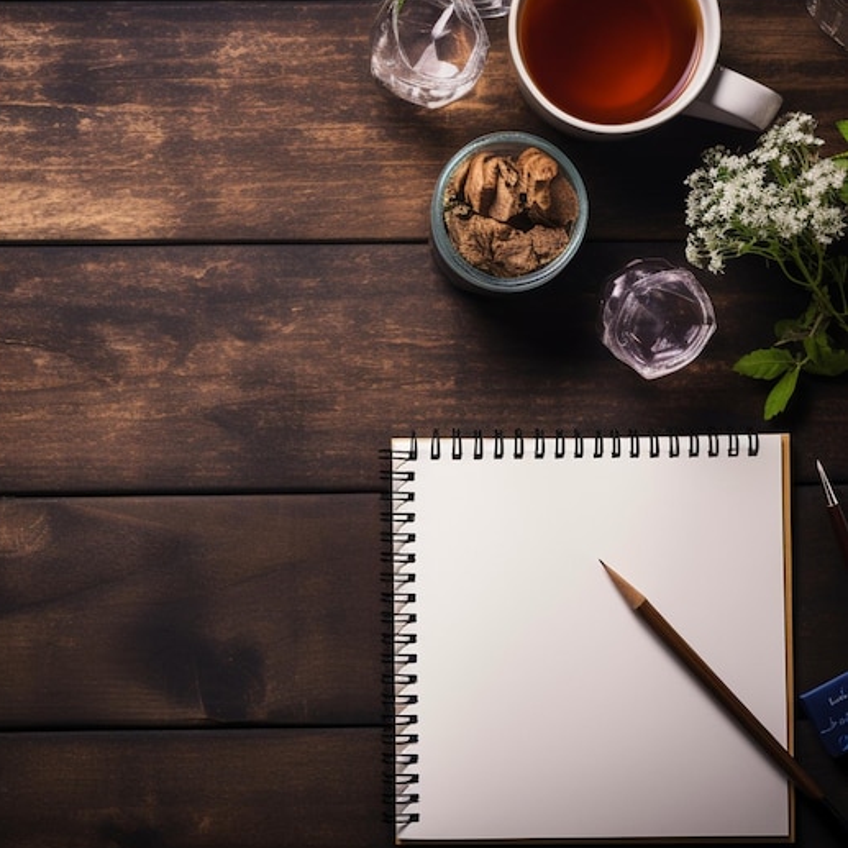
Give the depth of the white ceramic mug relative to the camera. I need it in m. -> 0.646 m.
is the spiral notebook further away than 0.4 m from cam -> Yes.
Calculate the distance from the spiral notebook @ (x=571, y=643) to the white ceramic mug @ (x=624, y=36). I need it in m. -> 0.249 m.
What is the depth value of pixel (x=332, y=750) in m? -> 0.669 m.
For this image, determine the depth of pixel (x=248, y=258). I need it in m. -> 0.675 m.
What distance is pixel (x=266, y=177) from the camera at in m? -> 0.674 m.
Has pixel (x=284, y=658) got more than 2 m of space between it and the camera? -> No.
